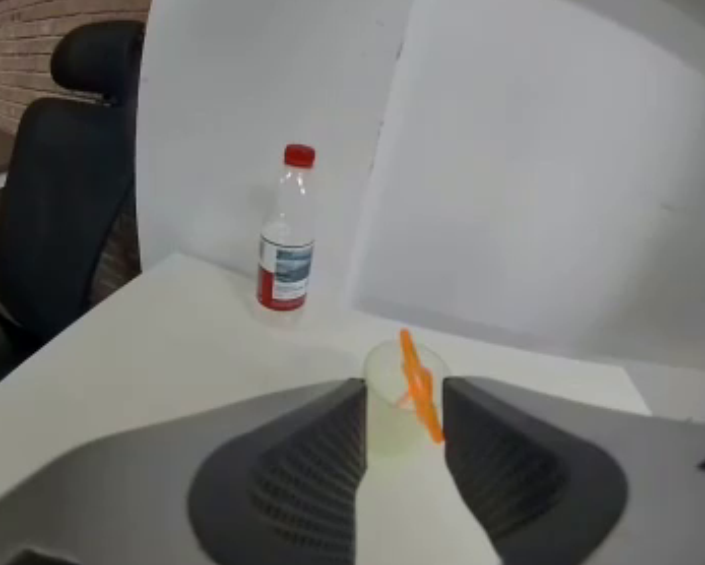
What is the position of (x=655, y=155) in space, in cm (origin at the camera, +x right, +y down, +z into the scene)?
(54.0, -20.8, 36.5)

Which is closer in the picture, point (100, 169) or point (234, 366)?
point (234, 366)

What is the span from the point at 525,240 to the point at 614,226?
0.182m

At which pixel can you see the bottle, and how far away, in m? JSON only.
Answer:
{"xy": [287, 234], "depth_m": 0.322}

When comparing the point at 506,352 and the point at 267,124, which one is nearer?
the point at 267,124

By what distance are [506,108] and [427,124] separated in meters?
0.134

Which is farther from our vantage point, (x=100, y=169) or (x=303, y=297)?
(x=100, y=169)

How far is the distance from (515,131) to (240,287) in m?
0.494

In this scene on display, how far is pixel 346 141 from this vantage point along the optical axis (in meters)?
0.330

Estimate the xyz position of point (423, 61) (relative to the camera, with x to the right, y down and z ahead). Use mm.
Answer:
(107, -344, 395)

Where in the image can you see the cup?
(387, 425)

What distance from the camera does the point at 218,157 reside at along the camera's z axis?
0.379m

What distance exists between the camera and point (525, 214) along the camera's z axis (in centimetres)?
48.0

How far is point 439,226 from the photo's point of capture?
526 mm

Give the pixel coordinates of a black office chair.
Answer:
(70, 206)

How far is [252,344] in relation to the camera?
359 mm

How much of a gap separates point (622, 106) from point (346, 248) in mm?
521

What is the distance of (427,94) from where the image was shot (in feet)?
1.379

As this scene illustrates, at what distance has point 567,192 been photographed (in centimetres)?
44.1

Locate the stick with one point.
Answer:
(421, 383)

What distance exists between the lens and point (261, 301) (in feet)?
1.209
